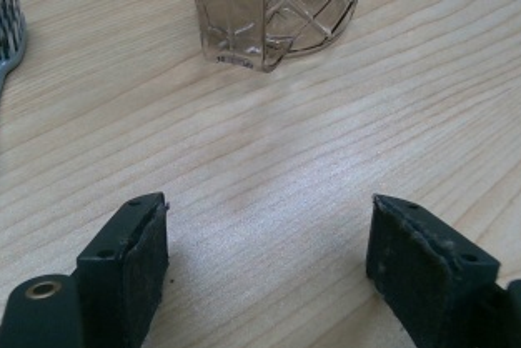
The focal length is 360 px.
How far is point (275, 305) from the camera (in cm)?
10.1
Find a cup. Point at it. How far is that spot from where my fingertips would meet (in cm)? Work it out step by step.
Where the fingertips would meet: pixel (264, 224), depth ≈ 11.4 cm
Cup: pixel (255, 30), depth ≈ 13.3 cm
Forward = object depth − fingertip depth = 13.3 − 11.4 = 1.9 cm
Right of the fingertips ≈ -0.1 cm
Down from the fingertips ≈ -7.0 cm
Straight-line distance = √(forward² + right² + down²) = √(1.9² + (-0.1)² + (-7.0)²) = 7.3 cm
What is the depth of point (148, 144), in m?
0.13
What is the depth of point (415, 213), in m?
0.08
